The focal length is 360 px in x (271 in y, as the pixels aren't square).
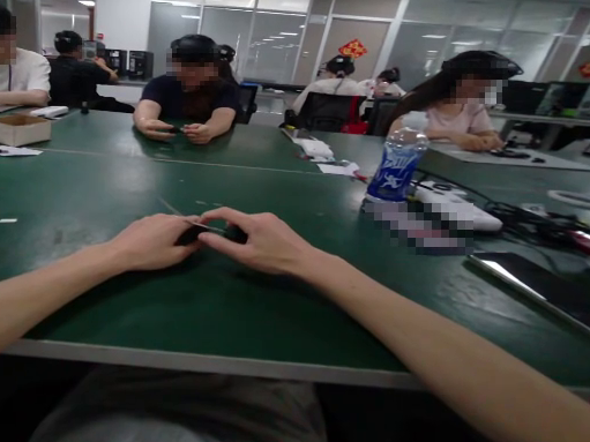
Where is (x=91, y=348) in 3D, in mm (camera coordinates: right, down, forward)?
(-168, 141, 309)

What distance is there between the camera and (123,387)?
47.3 centimetres

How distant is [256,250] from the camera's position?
0.414 meters

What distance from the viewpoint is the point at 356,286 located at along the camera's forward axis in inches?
15.87

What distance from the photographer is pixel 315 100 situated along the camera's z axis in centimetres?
258.3

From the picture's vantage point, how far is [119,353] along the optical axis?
12.47 inches

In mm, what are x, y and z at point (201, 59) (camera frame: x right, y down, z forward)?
(-284, -691, 1029)

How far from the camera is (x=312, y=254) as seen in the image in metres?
0.428

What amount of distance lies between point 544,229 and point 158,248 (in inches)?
27.11

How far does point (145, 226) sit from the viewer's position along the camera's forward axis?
38.5cm

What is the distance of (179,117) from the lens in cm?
124.8

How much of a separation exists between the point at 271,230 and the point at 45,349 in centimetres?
25.1

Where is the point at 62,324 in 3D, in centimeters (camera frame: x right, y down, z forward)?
(-20.5, 12.4, 31.7)

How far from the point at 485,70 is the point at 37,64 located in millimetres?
1762

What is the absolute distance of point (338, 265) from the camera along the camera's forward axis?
1.388ft
